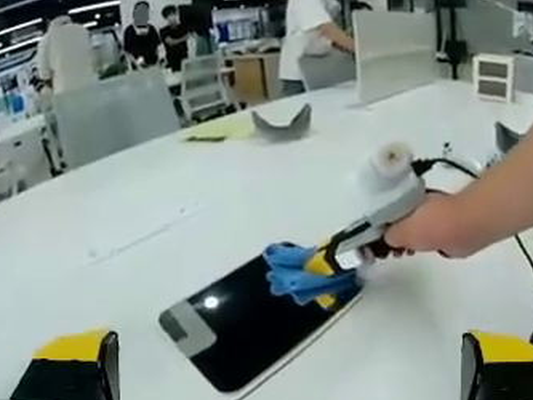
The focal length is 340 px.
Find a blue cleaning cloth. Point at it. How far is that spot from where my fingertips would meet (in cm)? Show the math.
Where the fingertips would meet: pixel (276, 318), depth ≈ 12.4 cm
Blue cleaning cloth: pixel (288, 279), depth ≈ 42.8 cm
Ahead = object depth - fingertip depth = 42.8 - 12.4 = 30.4 cm
Right of the fingertips ≈ 1.0 cm
Down from the fingertips ≈ 6.7 cm
Distance = √(ahead² + right² + down²) = √(30.4² + 1.0² + 6.7²) = 31.1 cm
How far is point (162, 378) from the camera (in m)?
0.315
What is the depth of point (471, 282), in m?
0.394
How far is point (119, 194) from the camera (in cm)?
76.1
